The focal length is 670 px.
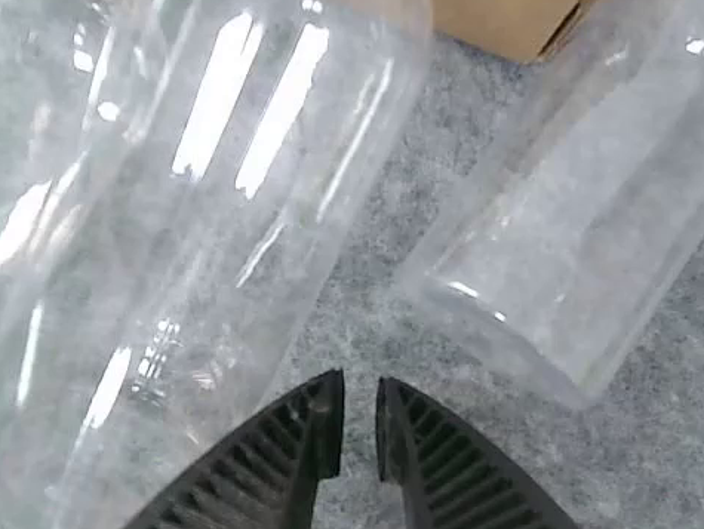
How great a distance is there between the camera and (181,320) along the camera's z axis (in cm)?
18.9

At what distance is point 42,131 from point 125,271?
44 millimetres

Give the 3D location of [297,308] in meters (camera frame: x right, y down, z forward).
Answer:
(-0.015, 0.013, 0.191)

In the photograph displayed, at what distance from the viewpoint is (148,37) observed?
7.78 inches

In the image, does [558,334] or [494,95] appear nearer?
[558,334]

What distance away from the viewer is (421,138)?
0.651ft

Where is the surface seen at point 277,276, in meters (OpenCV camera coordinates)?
(-0.021, 0.003, 0.191)

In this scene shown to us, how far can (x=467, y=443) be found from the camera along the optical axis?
0.370 ft

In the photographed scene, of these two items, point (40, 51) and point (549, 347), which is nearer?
point (549, 347)

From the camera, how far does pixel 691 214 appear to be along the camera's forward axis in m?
0.14

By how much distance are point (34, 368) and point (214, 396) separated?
0.154ft

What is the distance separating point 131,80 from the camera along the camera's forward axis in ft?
0.64

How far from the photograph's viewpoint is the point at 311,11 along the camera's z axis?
199 mm

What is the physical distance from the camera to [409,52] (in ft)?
0.65

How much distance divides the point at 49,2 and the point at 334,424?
149mm

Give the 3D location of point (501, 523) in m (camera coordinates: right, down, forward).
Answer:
(0.021, 0.037, 0.092)

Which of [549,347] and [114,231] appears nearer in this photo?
[549,347]

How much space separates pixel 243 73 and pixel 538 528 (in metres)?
0.15

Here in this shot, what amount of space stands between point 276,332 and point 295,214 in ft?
0.11

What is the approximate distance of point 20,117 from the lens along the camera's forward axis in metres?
0.19

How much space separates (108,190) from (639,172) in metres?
0.14
